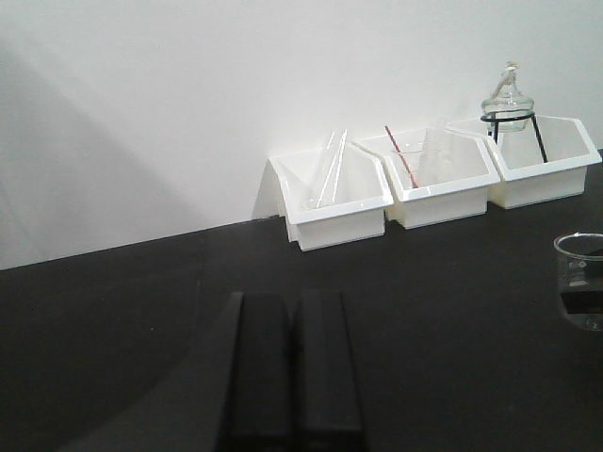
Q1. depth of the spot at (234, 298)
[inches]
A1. Roughly 4.5 inches

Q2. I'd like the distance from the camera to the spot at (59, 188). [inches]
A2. Roughly 32.8 inches

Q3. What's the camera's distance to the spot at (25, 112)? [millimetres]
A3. Roughly 792 millimetres

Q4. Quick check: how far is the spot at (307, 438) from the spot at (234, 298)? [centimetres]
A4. Roughly 4.6 centimetres

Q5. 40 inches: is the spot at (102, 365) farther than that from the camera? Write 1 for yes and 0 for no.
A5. 0

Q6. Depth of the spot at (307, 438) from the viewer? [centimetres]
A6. Roughly 7.3 centimetres

